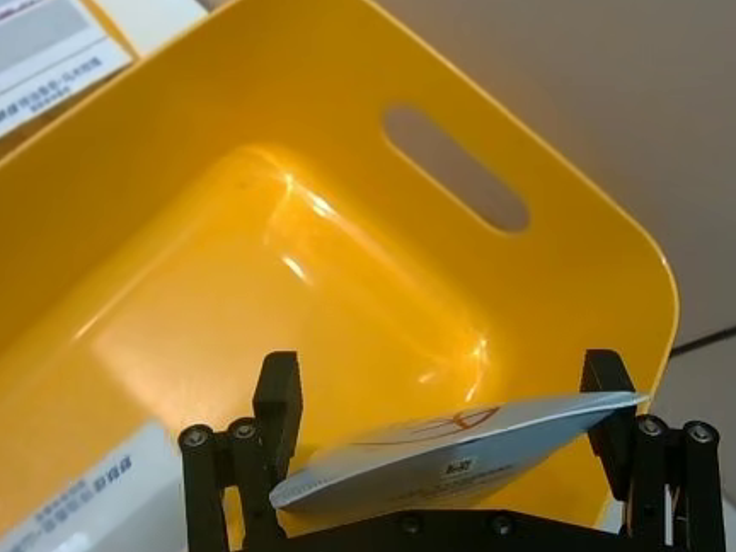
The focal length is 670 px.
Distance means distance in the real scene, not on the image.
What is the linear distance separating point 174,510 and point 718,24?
0.711 feet

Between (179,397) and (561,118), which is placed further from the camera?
(179,397)

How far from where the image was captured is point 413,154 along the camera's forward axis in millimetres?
309

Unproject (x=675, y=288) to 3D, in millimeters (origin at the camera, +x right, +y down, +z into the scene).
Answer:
(118, 5, 251)

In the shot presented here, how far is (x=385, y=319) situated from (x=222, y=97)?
13.3cm

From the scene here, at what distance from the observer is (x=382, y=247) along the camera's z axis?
34.8 centimetres

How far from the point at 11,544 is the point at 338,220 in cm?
21.0

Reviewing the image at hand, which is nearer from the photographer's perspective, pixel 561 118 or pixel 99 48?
pixel 99 48

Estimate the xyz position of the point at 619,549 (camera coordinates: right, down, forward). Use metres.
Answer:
(0.043, 0.047, 0.115)

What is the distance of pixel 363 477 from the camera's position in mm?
135

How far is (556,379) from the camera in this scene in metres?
0.303

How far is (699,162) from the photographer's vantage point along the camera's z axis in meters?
0.237

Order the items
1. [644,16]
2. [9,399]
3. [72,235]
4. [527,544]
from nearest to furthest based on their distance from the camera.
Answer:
[527,544], [644,16], [72,235], [9,399]

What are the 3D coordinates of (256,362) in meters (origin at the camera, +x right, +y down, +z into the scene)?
(-0.051, 0.039, 0.314)

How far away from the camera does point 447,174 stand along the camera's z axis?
0.308m

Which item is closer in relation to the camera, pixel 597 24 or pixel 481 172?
pixel 597 24

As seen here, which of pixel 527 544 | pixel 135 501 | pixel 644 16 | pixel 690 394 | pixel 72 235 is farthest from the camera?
pixel 690 394

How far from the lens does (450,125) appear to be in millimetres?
271

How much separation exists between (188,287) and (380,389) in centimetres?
10.3

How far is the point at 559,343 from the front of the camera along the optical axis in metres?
0.309

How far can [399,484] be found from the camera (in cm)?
14.0

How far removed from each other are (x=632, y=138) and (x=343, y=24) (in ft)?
0.399

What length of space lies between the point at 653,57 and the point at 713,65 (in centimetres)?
2.0
